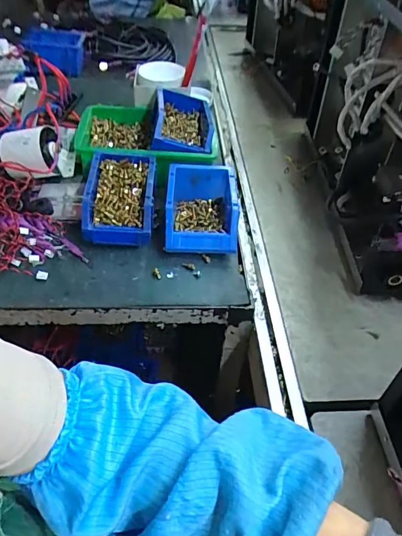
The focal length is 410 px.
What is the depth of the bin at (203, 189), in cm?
67.5
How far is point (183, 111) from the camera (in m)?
0.736
